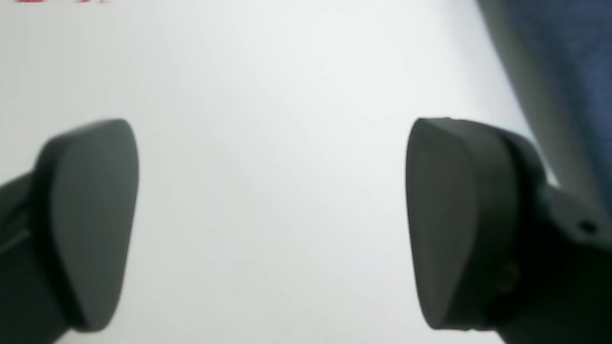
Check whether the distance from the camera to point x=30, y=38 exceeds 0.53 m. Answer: No
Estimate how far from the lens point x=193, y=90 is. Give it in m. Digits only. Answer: 0.298
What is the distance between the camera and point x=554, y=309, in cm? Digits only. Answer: 7.6
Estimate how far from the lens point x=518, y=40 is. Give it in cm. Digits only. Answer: 29.1
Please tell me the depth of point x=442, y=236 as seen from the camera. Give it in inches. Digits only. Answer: 3.5
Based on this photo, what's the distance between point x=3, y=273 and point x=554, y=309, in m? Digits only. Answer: 0.083
